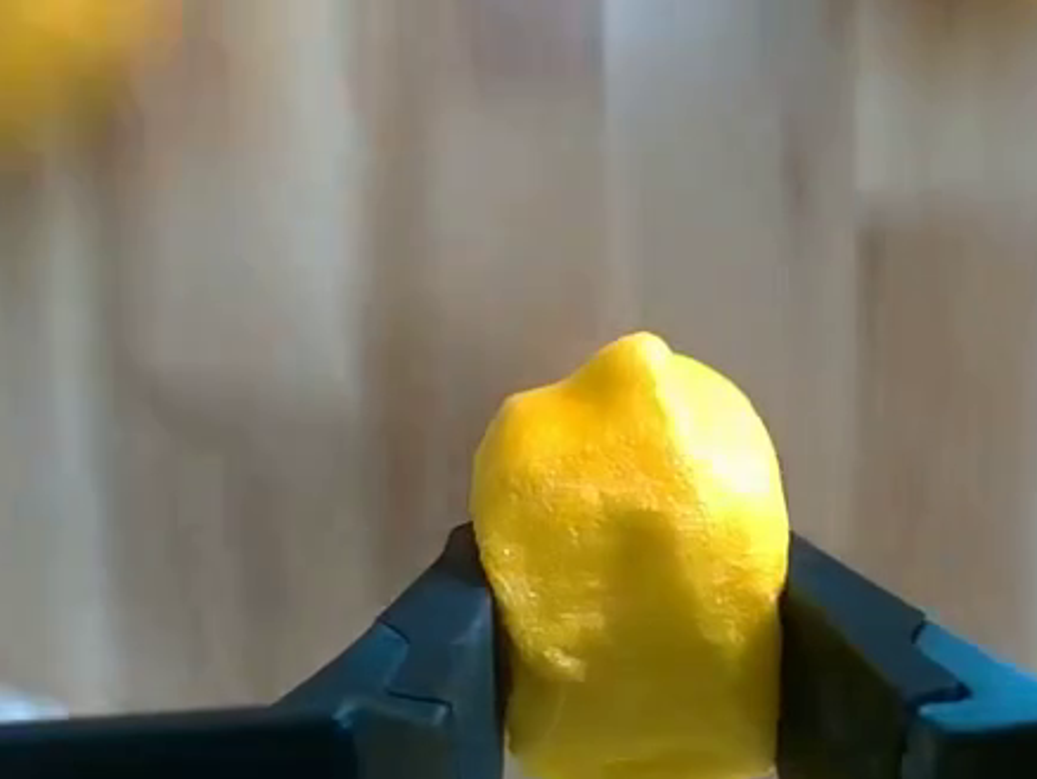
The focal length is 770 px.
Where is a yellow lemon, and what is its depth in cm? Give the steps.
Position in the image: (626, 481)
Edge pixels: (498, 598), (785, 552)
Span in pixels = √((785 − 498)² + (598 − 552)²) = 291 px
Real span ≈ 3.3 cm
Depth = focal length × real span ÷ span in pixels = 770 × 3.3 ÷ 291 = 8.7 cm
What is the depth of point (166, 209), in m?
0.13
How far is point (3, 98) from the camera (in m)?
0.13
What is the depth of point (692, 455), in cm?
8.8
